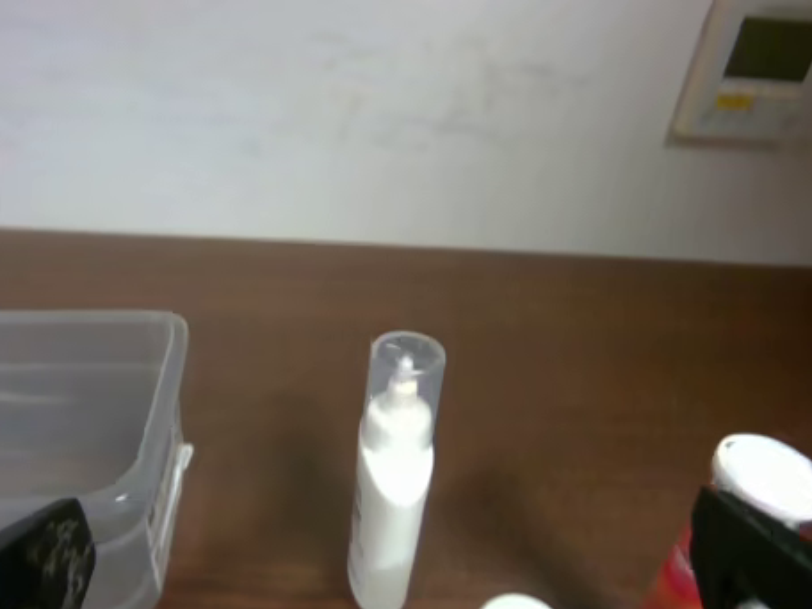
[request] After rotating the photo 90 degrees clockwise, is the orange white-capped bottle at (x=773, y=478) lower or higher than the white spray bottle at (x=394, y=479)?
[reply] Lower
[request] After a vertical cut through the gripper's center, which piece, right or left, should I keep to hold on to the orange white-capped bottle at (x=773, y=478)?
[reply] Right
